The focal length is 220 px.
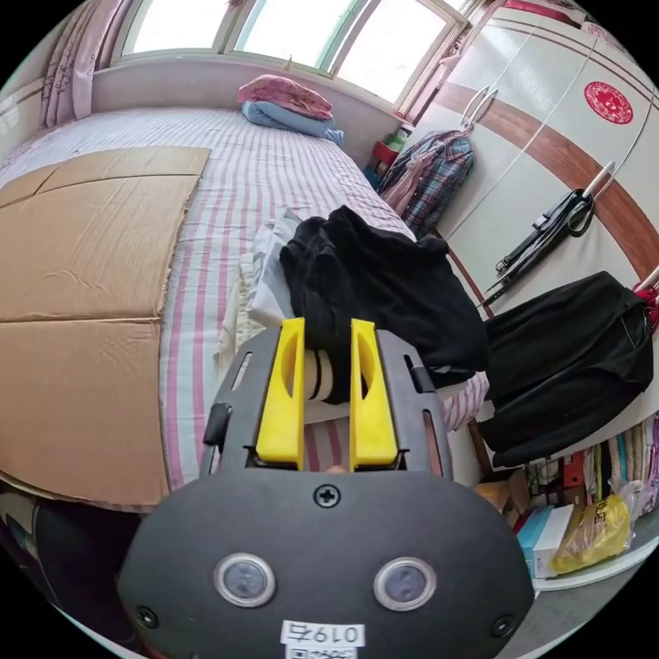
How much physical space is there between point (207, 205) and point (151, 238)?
212 millimetres

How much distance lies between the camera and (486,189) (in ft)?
3.897

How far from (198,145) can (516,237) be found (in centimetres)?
195.5

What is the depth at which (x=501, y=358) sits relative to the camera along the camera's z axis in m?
1.215

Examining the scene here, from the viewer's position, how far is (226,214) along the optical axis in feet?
1.898

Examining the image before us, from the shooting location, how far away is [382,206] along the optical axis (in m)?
1.009

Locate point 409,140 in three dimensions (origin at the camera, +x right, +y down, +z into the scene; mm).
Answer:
(796, -1841, 1644)

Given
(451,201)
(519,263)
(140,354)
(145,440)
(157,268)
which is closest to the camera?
(145,440)

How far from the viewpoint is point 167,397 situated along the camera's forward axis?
306 mm

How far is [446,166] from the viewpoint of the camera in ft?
4.092

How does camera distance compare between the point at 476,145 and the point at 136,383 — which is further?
the point at 476,145

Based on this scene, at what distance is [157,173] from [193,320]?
27.95 inches

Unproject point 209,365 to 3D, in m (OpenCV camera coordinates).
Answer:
(-0.213, 0.064, 0.365)

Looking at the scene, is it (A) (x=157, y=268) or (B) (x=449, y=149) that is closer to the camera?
(A) (x=157, y=268)

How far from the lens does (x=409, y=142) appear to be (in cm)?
164.8

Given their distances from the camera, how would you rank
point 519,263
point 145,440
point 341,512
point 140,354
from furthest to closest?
point 519,263 → point 140,354 → point 145,440 → point 341,512

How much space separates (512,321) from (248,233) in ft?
5.065

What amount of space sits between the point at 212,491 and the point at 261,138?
1574 millimetres

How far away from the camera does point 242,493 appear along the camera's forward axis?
44 millimetres

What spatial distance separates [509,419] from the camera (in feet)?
3.588

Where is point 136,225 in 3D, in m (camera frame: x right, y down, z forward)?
(-0.538, -0.285, 0.441)

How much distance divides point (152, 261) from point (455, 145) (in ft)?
6.390

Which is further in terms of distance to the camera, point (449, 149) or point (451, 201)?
point (451, 201)
